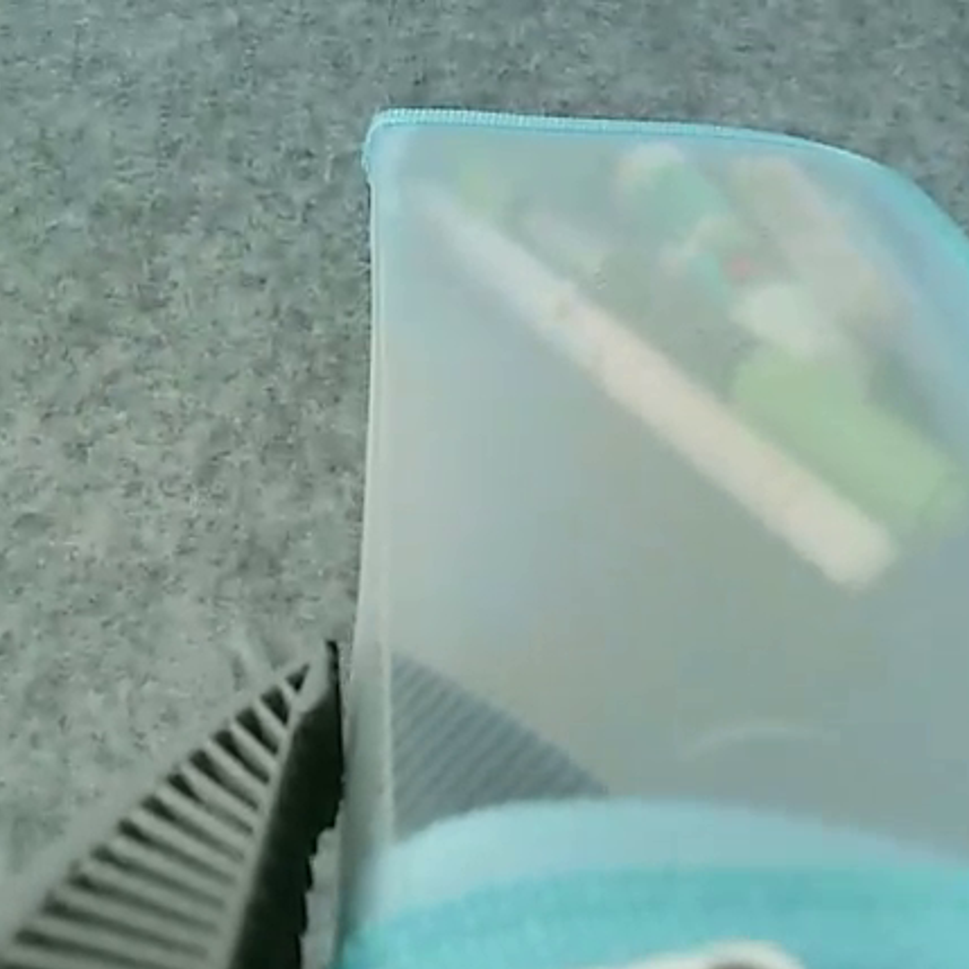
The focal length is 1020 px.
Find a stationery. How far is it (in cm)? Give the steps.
Location: (732, 432)
Edges: (441, 225), (881, 572)
Span in pixels = √((881 − 441)² + (572 − 225)²) = 560 px
Physical span ≈ 10.9 cm
Distance = focal length × physical span ÷ span in pixels = 1020 × 10.9 ÷ 560 = 19.9 cm
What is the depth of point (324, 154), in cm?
26.2
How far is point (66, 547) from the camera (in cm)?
21.4
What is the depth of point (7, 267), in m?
0.246
